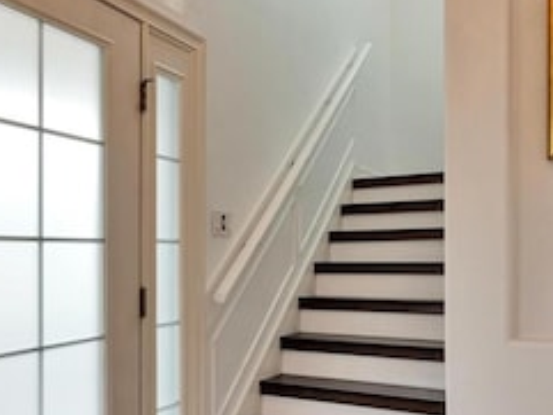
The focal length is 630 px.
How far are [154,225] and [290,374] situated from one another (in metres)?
1.23

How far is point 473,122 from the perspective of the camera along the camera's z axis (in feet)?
7.62

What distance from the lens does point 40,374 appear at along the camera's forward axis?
1.81 meters

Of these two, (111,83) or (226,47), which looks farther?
(226,47)

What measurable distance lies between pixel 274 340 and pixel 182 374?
29.3 inches

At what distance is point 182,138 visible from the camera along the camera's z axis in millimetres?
2517

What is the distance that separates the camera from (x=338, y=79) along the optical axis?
13.8 ft

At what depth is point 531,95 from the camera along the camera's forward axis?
2.30m

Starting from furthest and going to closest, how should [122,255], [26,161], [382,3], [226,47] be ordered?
[382,3]
[226,47]
[122,255]
[26,161]

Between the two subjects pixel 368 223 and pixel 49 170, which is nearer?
pixel 49 170

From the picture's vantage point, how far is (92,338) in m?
2.02

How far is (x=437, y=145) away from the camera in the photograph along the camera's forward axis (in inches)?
202

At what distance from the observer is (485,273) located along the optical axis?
2.26 m

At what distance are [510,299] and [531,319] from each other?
107 mm

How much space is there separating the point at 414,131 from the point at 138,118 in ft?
11.1

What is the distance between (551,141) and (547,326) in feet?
2.08

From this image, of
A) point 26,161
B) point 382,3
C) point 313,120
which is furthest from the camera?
point 382,3

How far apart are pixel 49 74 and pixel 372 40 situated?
11.3ft

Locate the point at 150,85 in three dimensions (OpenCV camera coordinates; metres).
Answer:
(-0.47, -0.44, 2.32)

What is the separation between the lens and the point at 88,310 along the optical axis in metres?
2.01

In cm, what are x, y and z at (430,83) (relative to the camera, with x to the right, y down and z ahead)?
(120, -97, 523)

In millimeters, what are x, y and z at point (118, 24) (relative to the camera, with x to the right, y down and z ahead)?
(-551, -624, 2162)
